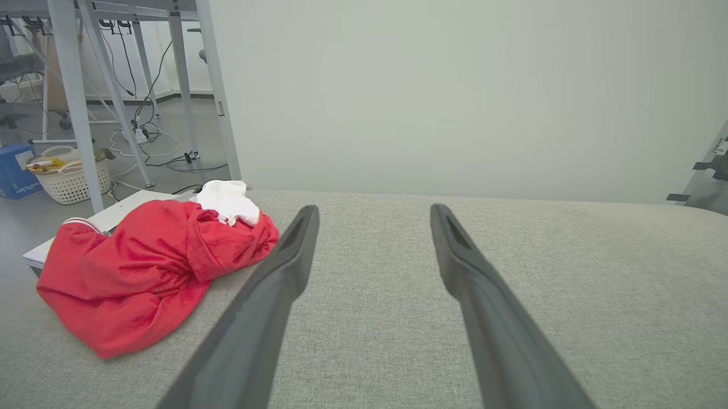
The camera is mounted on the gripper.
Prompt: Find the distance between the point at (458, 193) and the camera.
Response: Around 0.721 meters.

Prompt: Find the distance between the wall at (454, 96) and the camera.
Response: Around 0.604 meters.

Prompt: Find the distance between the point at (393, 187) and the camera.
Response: Around 0.724 meters.

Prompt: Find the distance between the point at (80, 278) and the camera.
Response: Around 0.240 meters.

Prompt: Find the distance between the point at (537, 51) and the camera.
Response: Around 0.549 meters.

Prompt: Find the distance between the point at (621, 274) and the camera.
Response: Around 0.308 meters.

